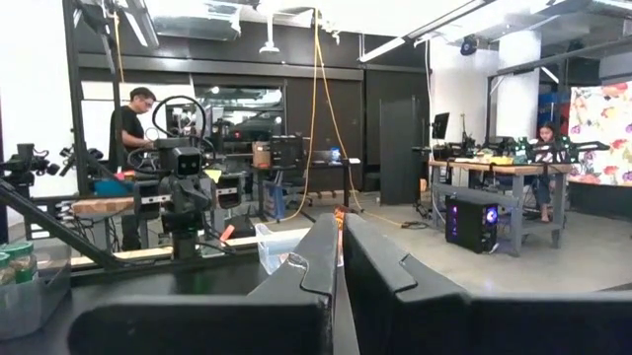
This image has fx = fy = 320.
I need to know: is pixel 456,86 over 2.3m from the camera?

Yes.

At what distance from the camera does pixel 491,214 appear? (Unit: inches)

Around 110in.

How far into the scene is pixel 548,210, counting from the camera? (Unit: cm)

The depth is 289cm.

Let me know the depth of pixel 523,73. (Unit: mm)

The depth is 3667mm.

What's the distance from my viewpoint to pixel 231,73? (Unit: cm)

Close to 379cm.

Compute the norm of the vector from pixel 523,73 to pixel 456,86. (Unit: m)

It's about 0.72m.

